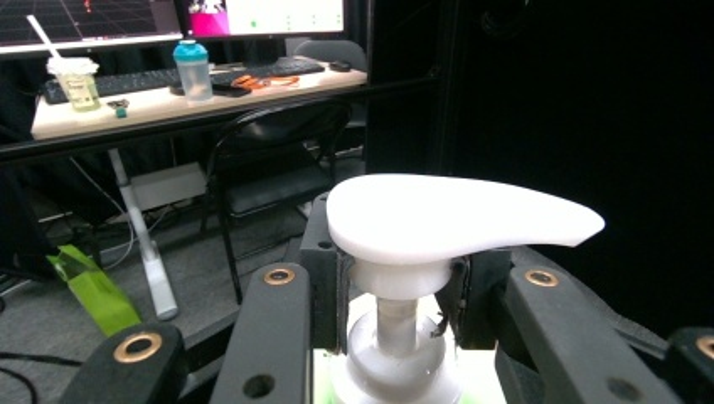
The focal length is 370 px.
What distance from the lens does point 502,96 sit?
1.235 meters

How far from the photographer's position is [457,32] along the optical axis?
1.198 meters

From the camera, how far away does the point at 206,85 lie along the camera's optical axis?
1.059m

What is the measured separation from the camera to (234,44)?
5.729ft

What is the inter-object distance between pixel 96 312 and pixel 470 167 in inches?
54.41

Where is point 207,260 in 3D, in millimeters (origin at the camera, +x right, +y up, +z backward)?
(-644, -250, -1574)

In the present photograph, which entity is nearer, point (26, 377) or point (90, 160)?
point (26, 377)

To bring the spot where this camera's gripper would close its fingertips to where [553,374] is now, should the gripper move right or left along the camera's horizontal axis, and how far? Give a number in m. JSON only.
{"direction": "right", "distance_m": 0.020}

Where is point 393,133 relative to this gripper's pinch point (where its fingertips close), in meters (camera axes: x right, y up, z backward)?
(0.127, 0.268, -1.280)

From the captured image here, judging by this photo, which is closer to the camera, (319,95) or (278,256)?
(319,95)

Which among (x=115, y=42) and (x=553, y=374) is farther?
(x=115, y=42)

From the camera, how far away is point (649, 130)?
94.4cm

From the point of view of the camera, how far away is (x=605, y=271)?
1.162 meters

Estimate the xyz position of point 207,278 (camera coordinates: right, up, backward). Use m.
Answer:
(-0.605, -0.310, -1.478)

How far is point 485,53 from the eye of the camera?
48.41 inches

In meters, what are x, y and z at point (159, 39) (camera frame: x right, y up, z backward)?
(-0.685, 0.563, -1.255)

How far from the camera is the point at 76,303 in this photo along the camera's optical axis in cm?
136.4

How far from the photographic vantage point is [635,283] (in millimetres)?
1103

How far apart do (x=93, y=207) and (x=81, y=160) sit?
26.0 centimetres

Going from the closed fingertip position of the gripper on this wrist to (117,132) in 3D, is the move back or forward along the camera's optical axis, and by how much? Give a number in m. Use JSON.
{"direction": "forward", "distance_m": 0.705}

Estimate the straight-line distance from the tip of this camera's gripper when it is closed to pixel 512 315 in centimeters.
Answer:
4.9

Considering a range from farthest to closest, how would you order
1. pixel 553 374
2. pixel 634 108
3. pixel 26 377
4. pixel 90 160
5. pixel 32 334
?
pixel 90 160, pixel 32 334, pixel 26 377, pixel 634 108, pixel 553 374

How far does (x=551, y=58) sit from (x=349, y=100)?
61.0 centimetres

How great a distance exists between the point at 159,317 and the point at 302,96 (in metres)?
0.913

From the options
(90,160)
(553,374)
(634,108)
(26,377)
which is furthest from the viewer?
(90,160)

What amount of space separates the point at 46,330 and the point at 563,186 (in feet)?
5.960

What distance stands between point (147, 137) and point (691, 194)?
134.4cm
